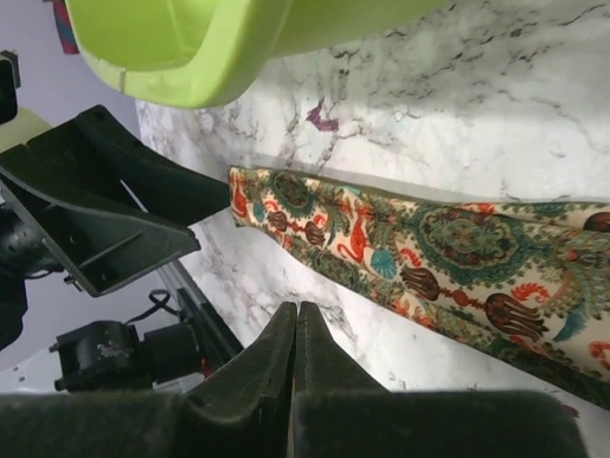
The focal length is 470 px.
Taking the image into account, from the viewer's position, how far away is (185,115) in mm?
422

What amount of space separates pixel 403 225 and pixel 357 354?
0.094 meters

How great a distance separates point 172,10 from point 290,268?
0.666ft

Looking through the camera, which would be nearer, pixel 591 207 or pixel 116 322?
pixel 591 207

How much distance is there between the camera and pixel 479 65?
0.127 meters

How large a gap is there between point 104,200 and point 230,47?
23.4cm

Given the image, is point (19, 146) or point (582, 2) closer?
point (582, 2)

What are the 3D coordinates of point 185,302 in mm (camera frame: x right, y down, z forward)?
(-152, 94, 593)

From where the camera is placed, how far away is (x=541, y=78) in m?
0.112

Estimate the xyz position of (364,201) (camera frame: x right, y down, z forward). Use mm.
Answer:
(22, -10, 171)

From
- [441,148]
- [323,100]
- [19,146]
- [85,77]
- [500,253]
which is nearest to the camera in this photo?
[500,253]

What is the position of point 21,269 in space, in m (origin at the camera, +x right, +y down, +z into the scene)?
(-0.206, 0.030, 0.341)

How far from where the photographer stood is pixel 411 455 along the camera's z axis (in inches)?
1.20

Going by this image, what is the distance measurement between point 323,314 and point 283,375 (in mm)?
158

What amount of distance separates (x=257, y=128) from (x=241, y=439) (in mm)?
245

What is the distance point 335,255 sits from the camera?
8.07 inches

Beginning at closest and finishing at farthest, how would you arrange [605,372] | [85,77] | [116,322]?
1. [605,372]
2. [116,322]
3. [85,77]

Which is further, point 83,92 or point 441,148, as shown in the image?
point 83,92

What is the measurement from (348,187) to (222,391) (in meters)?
0.115

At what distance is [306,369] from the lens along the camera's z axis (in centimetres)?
8.9

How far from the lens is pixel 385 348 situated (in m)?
0.199

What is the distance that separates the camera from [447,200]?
0.486 ft

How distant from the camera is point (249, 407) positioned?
0.069 metres
